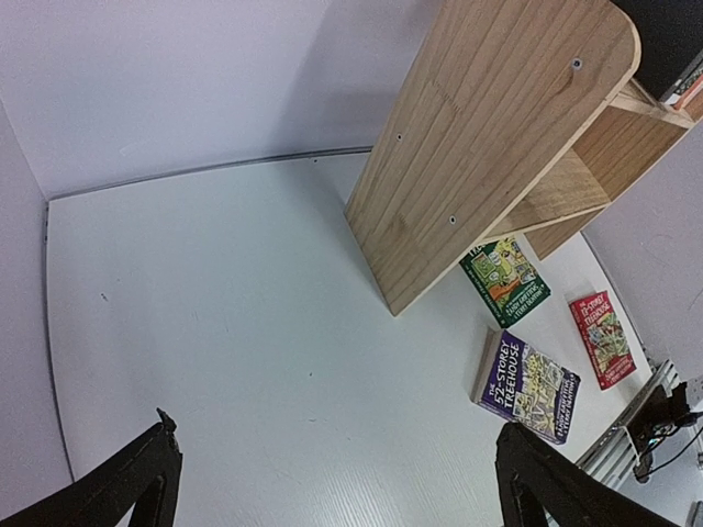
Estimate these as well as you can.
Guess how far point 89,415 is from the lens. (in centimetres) 36.5 cm
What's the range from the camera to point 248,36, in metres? 0.440 m
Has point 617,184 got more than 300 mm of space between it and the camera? Yes
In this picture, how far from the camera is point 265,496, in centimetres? 38.2 cm
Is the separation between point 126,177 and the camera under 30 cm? No
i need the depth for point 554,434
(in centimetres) 50.0 cm
